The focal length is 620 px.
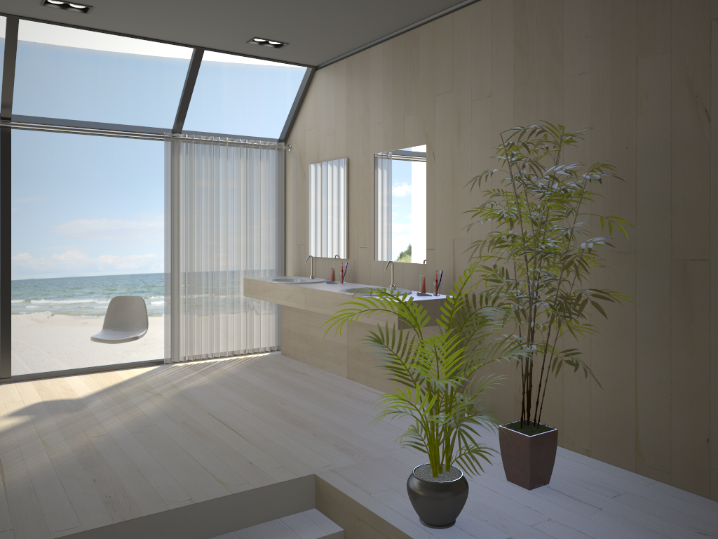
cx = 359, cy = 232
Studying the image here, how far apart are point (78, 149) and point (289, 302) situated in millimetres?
11563

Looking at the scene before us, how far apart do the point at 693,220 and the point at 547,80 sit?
118 cm

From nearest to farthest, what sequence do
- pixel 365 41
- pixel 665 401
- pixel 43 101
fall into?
pixel 665 401, pixel 365 41, pixel 43 101

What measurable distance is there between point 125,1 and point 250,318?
308 cm

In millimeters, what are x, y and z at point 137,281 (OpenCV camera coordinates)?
(-5430, 1194, 15186)

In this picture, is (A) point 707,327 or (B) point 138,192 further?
(B) point 138,192

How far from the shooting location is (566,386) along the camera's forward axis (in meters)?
3.48

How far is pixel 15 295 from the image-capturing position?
1404 cm

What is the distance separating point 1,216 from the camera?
4959 millimetres

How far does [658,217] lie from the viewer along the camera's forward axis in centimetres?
303

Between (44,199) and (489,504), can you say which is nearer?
(489,504)

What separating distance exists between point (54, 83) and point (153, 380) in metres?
11.8

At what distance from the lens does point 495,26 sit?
393 cm

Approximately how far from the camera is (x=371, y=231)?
5069 millimetres

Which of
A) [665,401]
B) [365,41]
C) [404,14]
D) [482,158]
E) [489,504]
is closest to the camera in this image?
[489,504]

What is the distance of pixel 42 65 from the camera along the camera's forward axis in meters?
14.3

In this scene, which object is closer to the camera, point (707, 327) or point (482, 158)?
point (707, 327)

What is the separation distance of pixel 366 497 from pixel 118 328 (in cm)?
310

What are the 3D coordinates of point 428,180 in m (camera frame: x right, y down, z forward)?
(0.50, -0.37, 4.48)

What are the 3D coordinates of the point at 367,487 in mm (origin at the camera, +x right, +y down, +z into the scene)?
(42, 1214, 2955)

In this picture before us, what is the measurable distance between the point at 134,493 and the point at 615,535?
6.92 ft

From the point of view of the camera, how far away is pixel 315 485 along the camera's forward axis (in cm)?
312

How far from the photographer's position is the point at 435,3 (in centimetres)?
418
